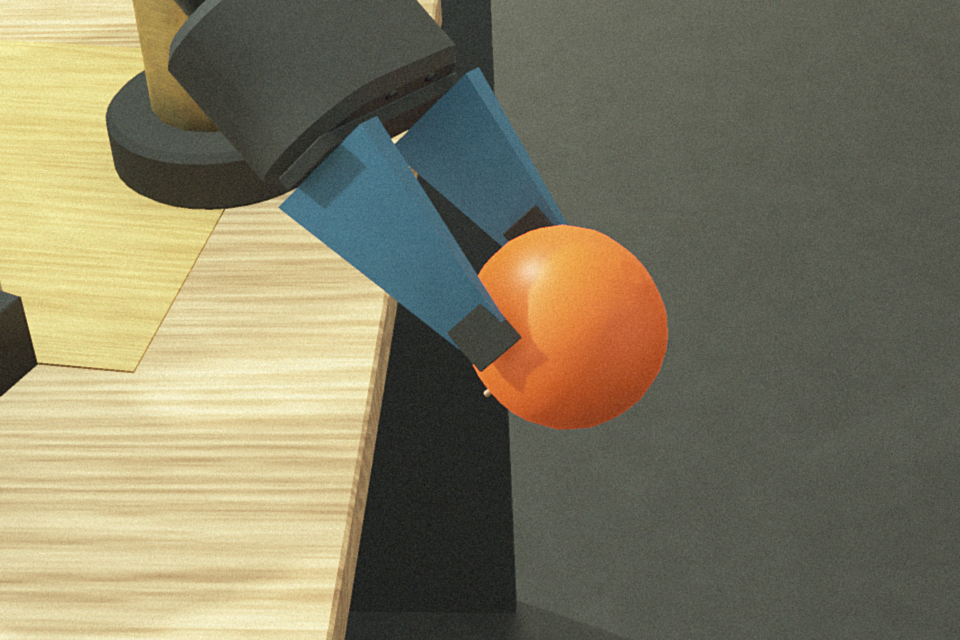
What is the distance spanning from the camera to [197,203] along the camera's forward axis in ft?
3.026

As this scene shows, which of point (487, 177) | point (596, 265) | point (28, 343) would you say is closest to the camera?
point (596, 265)

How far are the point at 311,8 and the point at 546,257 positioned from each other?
12.1 cm

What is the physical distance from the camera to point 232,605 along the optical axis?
69.7 centimetres

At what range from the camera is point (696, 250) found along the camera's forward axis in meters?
2.477

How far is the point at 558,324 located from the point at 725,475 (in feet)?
5.001

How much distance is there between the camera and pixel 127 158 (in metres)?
0.928

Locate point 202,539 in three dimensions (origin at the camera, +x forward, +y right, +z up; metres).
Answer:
(0.729, -0.117, -0.092)

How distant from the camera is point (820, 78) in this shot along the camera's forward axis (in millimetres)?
2855

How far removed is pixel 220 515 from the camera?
0.740m

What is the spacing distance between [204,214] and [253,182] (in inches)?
1.27

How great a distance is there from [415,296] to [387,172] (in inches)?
1.82

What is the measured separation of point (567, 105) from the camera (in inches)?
111.05

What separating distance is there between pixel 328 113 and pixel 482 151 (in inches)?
3.97

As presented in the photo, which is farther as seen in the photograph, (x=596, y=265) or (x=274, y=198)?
(x=274, y=198)

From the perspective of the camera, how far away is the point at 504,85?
288.2cm

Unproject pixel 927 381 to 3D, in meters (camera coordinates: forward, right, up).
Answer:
(2.222, 0.574, -0.079)

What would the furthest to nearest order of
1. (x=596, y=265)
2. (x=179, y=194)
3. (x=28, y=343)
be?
(x=179, y=194), (x=28, y=343), (x=596, y=265)

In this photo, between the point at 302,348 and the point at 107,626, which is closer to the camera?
the point at 107,626

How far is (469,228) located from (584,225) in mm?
935

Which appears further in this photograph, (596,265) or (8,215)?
(8,215)

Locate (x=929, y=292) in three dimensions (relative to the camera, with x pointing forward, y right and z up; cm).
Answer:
(237.3, 61.6, 3.8)

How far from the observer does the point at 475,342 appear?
2.005 ft
